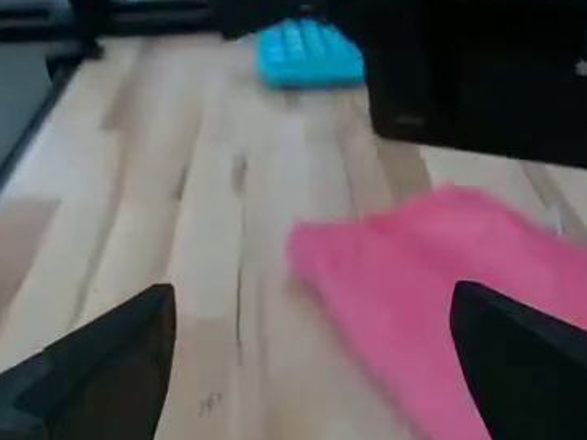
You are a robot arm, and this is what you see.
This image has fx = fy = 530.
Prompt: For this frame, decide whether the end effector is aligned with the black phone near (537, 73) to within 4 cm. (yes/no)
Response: No

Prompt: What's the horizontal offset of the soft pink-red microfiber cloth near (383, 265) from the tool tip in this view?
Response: 5 cm to the right to line up with the soft pink-red microfiber cloth.

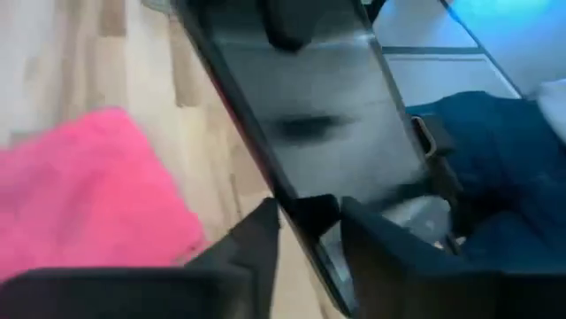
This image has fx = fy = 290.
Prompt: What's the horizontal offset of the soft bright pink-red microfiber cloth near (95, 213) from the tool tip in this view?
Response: 15 cm to the left to line up with the soft bright pink-red microfiber cloth.

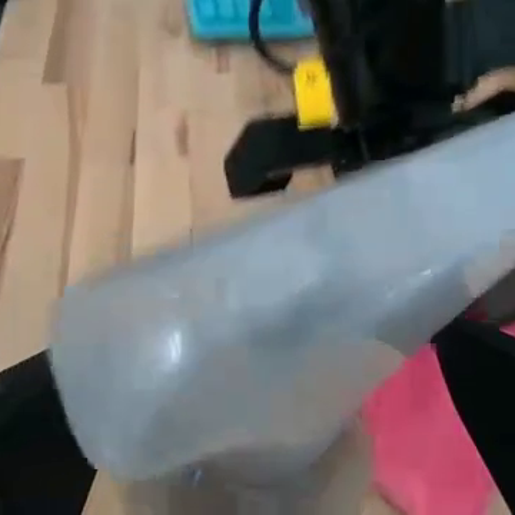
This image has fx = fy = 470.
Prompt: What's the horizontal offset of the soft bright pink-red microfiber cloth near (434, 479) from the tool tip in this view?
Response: 10 cm to the right to line up with the soft bright pink-red microfiber cloth.

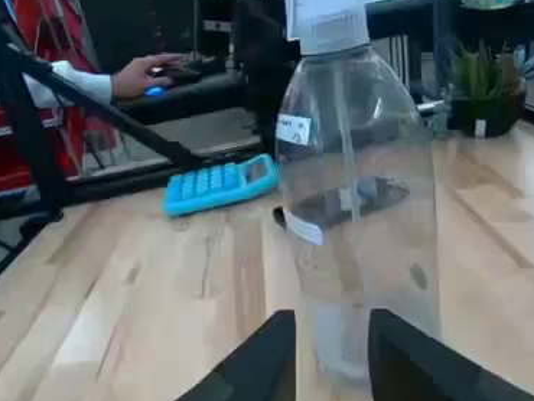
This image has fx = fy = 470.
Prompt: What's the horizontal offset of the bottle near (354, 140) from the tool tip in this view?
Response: 2 cm to the right to line up with the bottle.

